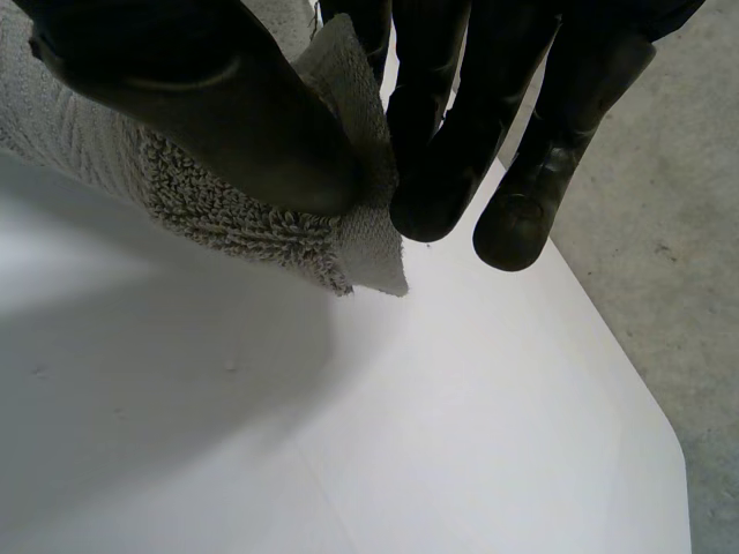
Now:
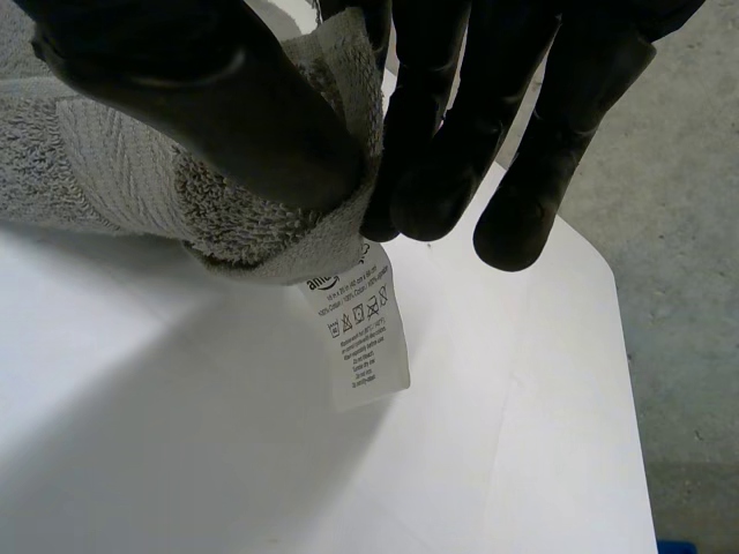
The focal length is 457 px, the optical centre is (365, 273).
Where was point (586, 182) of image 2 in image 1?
[681, 357]
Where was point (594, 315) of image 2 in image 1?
[666, 515]
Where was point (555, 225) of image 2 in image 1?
[639, 391]
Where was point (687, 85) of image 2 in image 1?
out of view
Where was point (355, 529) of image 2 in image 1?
out of view
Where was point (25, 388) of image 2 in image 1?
out of view
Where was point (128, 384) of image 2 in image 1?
out of view
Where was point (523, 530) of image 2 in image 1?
out of view
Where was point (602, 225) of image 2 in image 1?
[685, 404]
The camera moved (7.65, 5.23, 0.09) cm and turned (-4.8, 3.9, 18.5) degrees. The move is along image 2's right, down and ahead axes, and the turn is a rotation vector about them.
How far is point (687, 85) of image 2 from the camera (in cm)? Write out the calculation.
Same point in image 1: out of view, so can't triangulate
Estimated depth ~ 51.9 cm
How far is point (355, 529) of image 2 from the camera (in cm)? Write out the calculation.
Same point in image 1: out of view, so can't triangulate
Estimated depth ~ 17.0 cm
